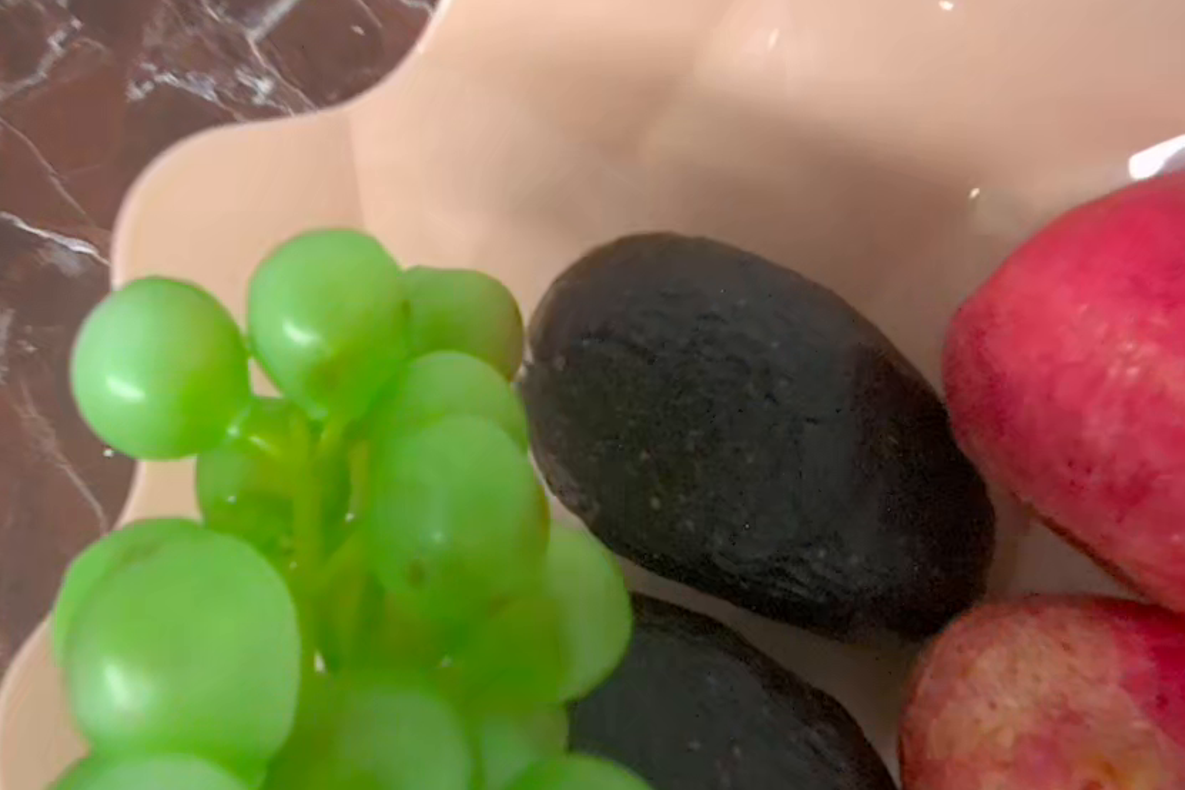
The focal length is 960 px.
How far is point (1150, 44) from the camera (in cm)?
16.3
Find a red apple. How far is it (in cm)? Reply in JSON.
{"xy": [1114, 789], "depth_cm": 13.3}
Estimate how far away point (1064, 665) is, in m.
0.142
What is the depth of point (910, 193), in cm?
19.2
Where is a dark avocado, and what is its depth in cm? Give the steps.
Location: (743, 444)
Edge pixels: (701, 589), (825, 288)
Apparent size = √((825 - 701)² + (589 - 288)²) = 326 px
Real size ≈ 5.2 cm
Distance from the camera = focal length · real size / apparent size = 960 · 5.2 / 326 = 15.3 cm
